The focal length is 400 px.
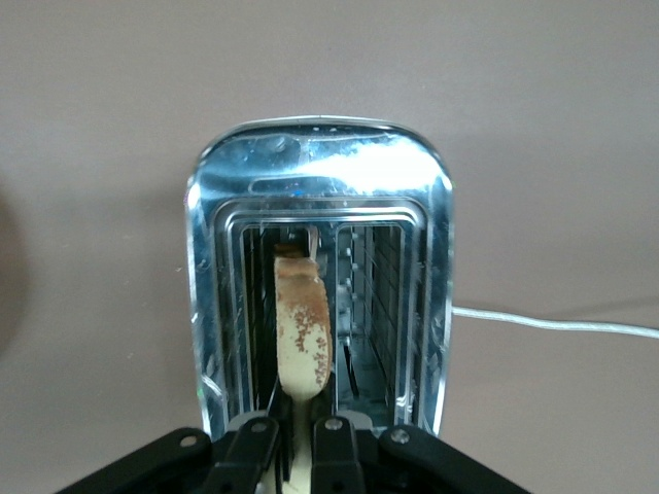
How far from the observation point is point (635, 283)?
43.1 centimetres

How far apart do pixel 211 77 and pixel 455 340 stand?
14.21 inches

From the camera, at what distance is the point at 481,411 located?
45.4cm

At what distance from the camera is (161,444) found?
4.27 inches

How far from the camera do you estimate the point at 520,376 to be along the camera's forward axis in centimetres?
44.7

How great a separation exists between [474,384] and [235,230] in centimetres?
35.4

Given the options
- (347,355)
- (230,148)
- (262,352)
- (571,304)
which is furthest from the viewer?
(571,304)

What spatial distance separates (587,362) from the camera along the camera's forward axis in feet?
1.473

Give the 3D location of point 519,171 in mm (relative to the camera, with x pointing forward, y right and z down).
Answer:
(397, 188, -77)

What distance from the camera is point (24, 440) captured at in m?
0.428

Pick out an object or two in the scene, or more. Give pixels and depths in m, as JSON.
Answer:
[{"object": "toaster", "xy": [412, 185], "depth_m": 0.213}, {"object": "toast", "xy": [301, 333], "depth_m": 0.141}]

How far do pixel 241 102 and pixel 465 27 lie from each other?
21.9cm

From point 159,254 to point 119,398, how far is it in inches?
6.61

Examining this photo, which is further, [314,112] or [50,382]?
[50,382]

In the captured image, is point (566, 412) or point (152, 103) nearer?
point (152, 103)

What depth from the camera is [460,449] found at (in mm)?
465

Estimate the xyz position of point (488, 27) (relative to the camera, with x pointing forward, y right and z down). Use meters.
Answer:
(0.366, 0.145, -0.205)

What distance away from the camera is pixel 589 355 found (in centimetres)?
44.7
